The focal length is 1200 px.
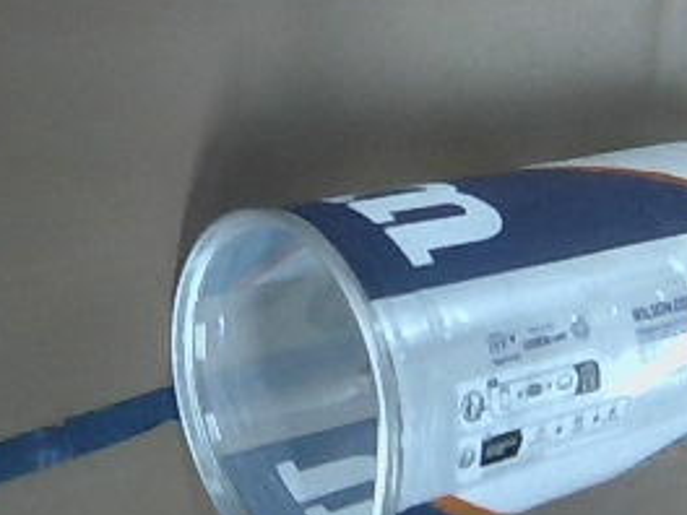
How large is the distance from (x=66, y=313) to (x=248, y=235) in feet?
0.140

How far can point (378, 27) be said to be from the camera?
0.278 metres

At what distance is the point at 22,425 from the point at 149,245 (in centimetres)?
4.7

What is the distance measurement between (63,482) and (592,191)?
0.132 metres

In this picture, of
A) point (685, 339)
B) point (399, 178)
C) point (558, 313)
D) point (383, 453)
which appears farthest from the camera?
point (399, 178)

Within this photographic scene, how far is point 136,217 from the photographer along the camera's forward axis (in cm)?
25.5

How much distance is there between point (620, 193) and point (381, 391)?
3.38 inches

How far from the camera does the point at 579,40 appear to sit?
0.319m

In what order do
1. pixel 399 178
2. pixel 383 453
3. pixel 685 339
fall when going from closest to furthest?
pixel 383 453 → pixel 685 339 → pixel 399 178

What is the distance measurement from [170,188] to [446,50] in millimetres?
80

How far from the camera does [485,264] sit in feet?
0.776

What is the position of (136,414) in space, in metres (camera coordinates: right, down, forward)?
(-0.047, 0.036, 0.271)

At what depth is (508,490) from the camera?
243 millimetres

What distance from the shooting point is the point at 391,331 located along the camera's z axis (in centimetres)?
21.8

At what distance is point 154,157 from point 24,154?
0.030 m

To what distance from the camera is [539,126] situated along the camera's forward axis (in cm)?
32.1

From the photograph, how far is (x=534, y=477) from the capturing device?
0.246 metres

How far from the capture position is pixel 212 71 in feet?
0.835

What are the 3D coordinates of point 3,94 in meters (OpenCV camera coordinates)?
(-0.066, -0.031, 0.228)

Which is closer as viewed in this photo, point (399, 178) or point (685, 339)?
point (685, 339)

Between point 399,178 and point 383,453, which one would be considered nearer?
point 383,453

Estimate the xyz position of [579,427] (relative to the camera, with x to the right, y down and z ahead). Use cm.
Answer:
(4.6, 3.4, 24.7)

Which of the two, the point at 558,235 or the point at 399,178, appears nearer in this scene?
the point at 558,235
